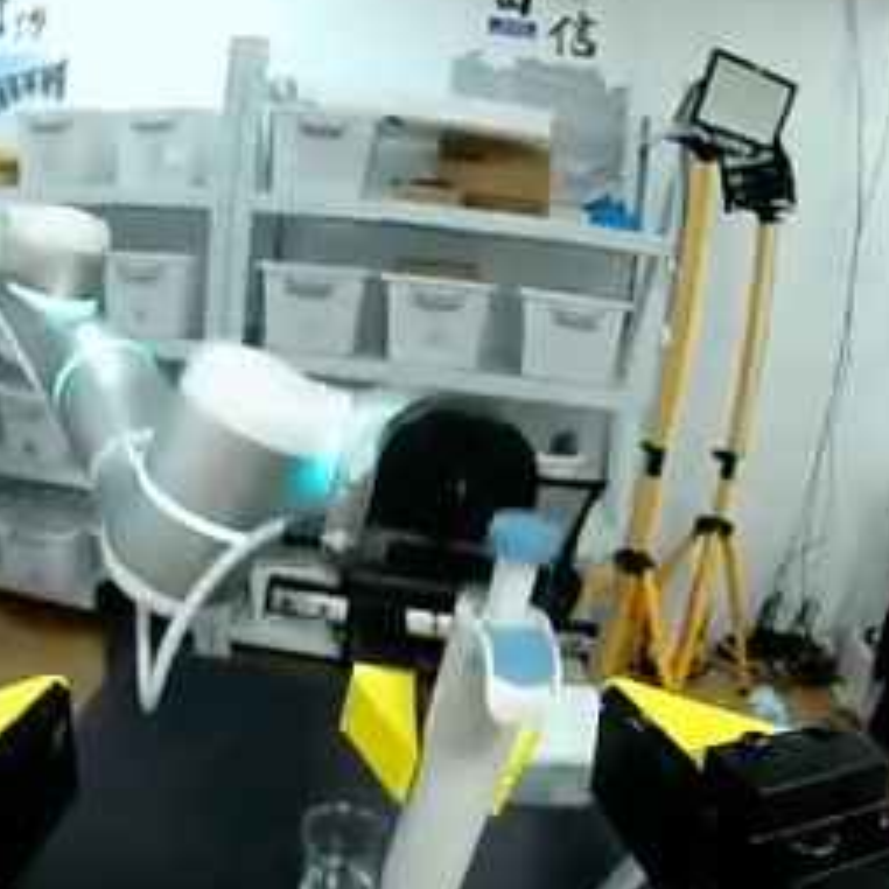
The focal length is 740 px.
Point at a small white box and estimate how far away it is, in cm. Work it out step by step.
Location: (313, 302)
Endpoints: (264, 305), (358, 313)
Size in the image = √((358 − 264)² + (313 − 305)²) = 94 px
True size ≈ 24.8 cm
Distance = focal length × true size ÷ size in the image = 740 × 24.8 ÷ 94 = 195.2 cm
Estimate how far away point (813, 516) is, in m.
2.304
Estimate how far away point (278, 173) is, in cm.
186.3
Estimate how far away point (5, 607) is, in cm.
230.5
